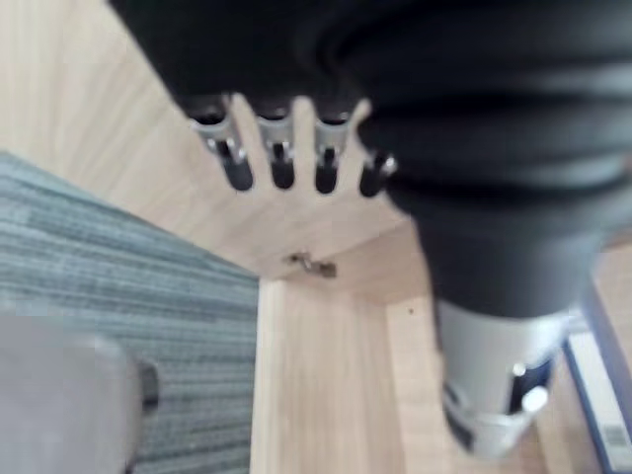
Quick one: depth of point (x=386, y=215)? Roughly 0.368 m
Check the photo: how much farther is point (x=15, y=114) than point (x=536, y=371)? Roughly 0.225 m
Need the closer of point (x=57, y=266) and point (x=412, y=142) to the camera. Point (x=412, y=142)
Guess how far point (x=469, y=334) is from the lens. Roughly 0.071 m
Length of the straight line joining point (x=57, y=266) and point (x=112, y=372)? Roughly 0.424 m
